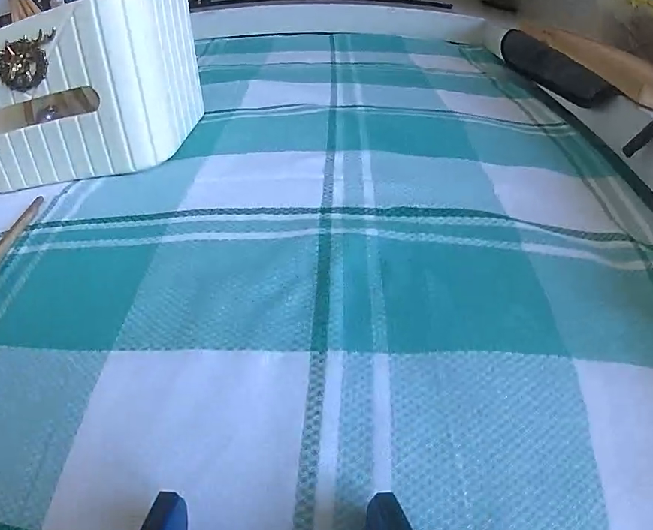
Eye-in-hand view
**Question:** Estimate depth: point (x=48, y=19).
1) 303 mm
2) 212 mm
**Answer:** 2)

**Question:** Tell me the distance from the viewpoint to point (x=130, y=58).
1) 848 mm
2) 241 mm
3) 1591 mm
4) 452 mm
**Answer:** 2)

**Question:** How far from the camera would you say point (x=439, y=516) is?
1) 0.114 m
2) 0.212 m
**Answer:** 1)

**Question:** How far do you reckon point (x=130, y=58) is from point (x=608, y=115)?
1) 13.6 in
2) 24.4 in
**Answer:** 1)

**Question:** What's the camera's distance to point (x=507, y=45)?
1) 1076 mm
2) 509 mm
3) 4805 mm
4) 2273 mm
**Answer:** 2)

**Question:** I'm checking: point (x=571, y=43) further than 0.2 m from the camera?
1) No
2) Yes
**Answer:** 2)

